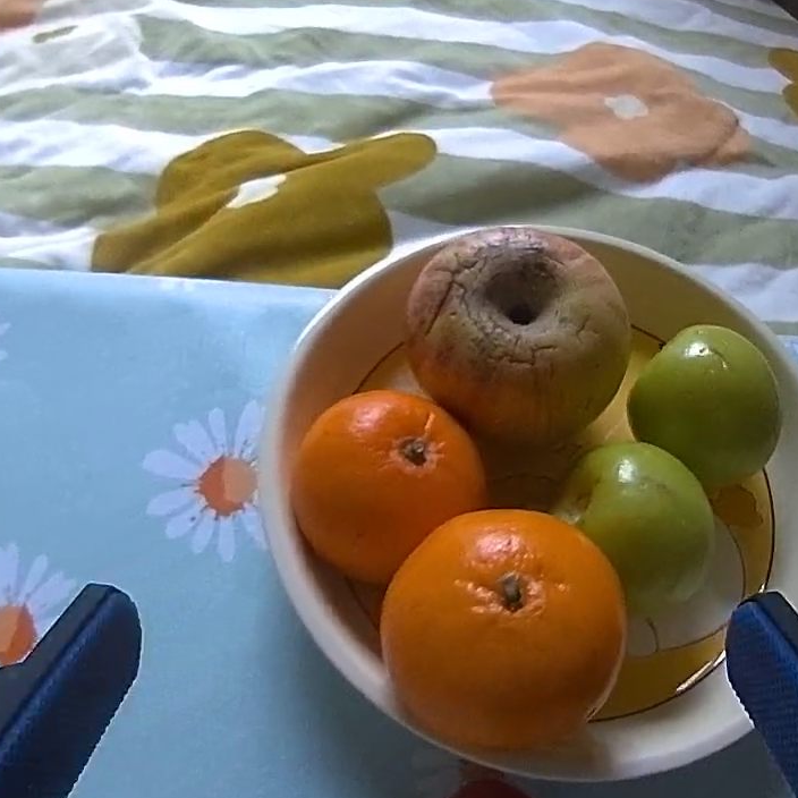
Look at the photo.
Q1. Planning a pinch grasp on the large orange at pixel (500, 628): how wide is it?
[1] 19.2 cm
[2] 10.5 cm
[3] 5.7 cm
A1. 3

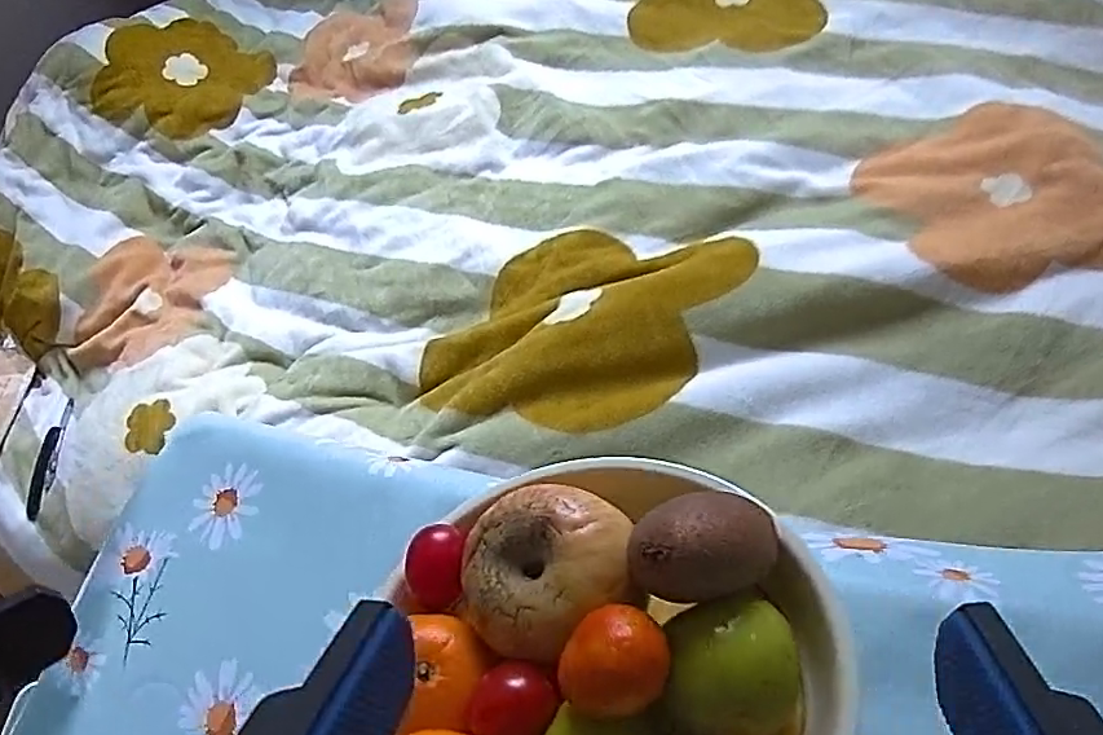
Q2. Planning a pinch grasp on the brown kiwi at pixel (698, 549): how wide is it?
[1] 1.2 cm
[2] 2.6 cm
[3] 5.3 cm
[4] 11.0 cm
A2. 3

